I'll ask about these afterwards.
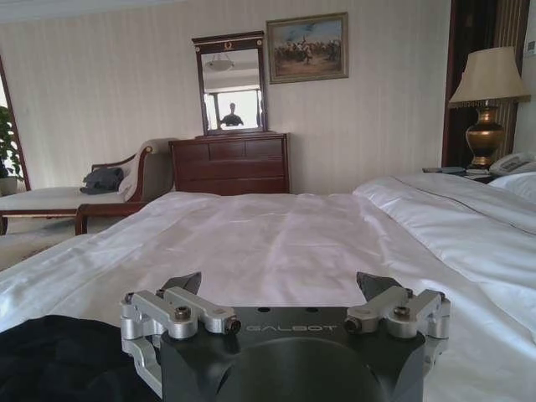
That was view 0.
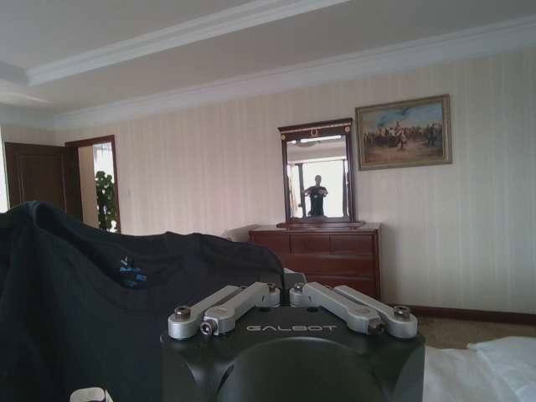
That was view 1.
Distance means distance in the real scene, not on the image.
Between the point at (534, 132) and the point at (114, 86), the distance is 4.0 metres.
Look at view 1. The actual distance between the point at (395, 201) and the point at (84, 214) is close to 4.1 metres.
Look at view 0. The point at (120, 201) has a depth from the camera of 3.1 metres.
